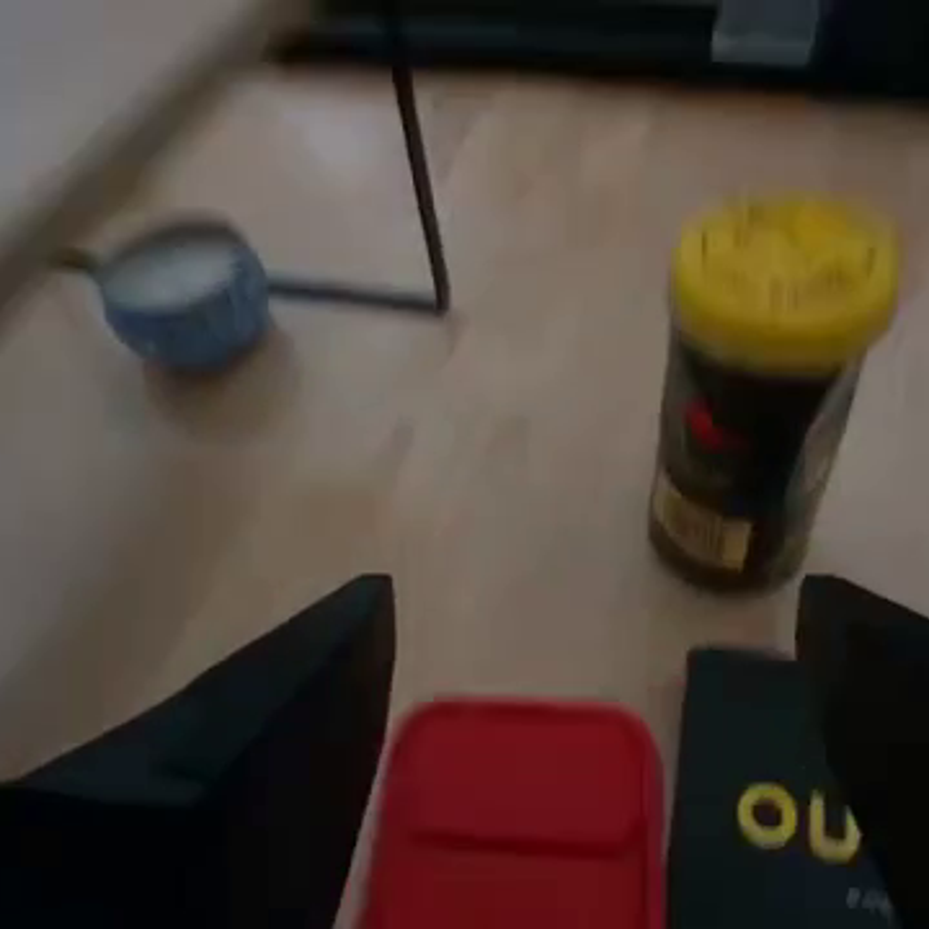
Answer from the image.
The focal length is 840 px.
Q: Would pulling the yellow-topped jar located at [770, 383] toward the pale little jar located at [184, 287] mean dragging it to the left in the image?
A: yes
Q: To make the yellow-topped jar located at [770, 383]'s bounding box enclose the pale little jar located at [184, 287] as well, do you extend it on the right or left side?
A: left
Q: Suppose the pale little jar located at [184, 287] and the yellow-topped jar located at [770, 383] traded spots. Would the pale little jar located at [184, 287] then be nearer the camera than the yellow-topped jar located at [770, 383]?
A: yes
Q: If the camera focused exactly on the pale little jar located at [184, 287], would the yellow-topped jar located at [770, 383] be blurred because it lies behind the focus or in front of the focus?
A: in front of the focus
